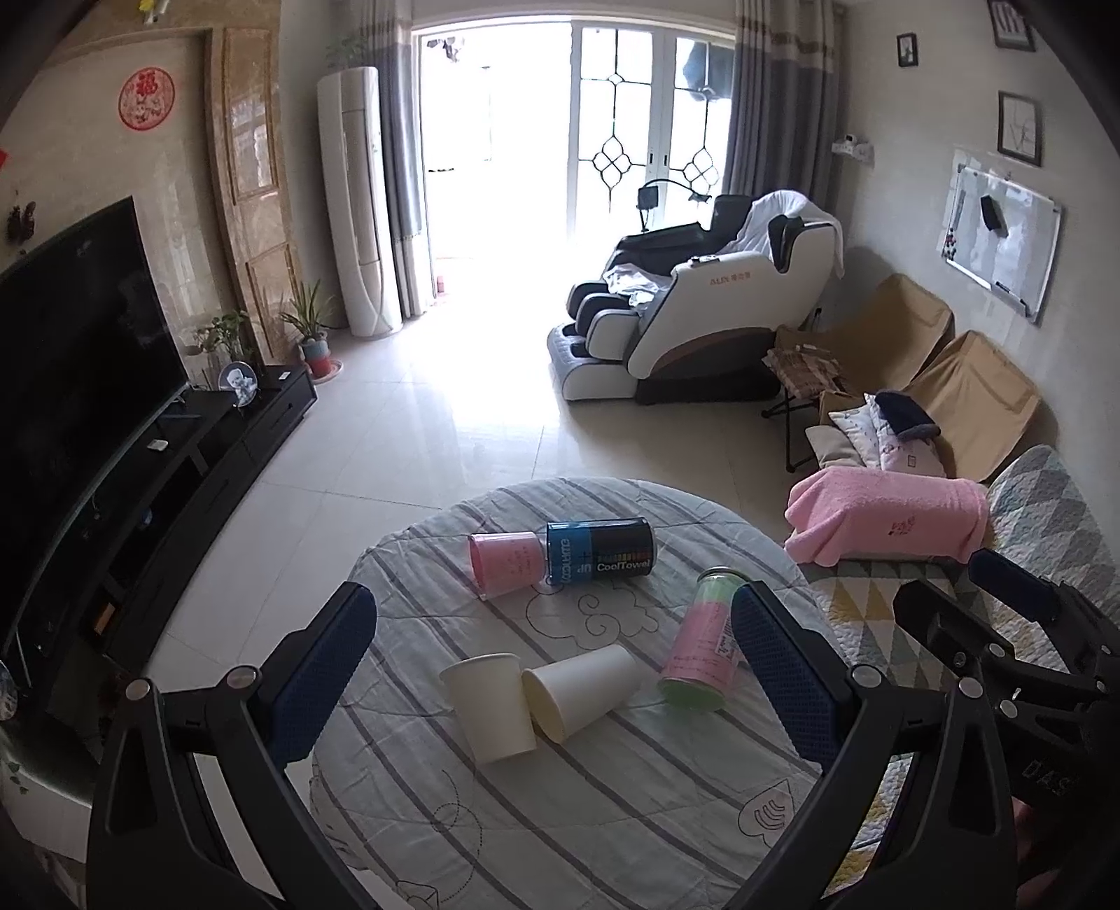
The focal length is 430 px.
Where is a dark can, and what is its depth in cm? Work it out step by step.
Position in the image: (585, 551)
Edge pixels: (547, 554), (656, 547)
Apparent size = √((656 − 547)² + (554 − 547)²) = 109 px
Actual size ≈ 11.3 cm
Depth = focal length × actual size / apparent size = 430 × 11.3 / 109 = 44.6 cm
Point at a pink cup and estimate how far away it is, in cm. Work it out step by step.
Position in the image: (507, 563)
Edge pixels: (472, 568), (544, 554)
Apparent size = √((544 − 472)² + (568 − 554)²) = 73 px
Actual size ≈ 7.4 cm
Depth = focal length × actual size / apparent size = 430 × 7.4 / 73 = 43.6 cm
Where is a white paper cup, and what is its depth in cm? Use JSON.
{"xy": [569, 693], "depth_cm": 30.7}
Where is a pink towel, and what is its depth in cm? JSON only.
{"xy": [841, 513], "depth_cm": 76.2}
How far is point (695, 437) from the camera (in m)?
1.810
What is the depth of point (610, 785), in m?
0.296
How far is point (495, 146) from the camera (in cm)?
258.1
